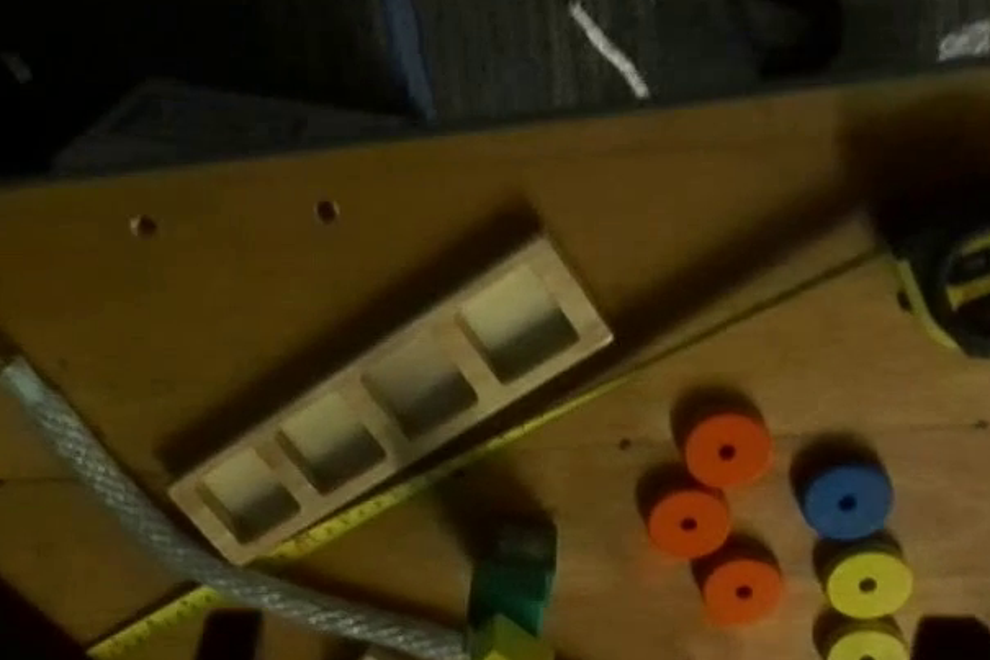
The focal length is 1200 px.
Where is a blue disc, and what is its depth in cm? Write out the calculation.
Position in the image: (843, 500)
Edge pixels: (801, 501), (892, 501)
Apparent size = 892 − 801 = 91 px
Actual size ≈ 3.7 cm
Depth = focal length × actual size ÷ apparent size = 1200 × 3.7 ÷ 91 = 48.8 cm
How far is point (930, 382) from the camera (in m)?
0.49
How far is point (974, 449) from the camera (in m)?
0.51
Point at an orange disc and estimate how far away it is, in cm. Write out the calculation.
Position in the image: (727, 451)
Edge pixels: (684, 450), (771, 450)
Apparent size = 771 − 684 = 87 px
Actual size ≈ 3.6 cm
Depth = focal length × actual size ÷ apparent size = 1200 × 3.6 ÷ 87 = 49.7 cm
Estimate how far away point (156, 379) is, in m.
0.55
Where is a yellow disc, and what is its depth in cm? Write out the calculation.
Position in the image: (864, 577)
Edge pixels: (823, 582), (912, 582)
Apparent size = 912 − 823 = 89 px
Actual size ≈ 3.7 cm
Depth = focal length × actual size ÷ apparent size = 1200 × 3.7 ÷ 89 = 49.9 cm
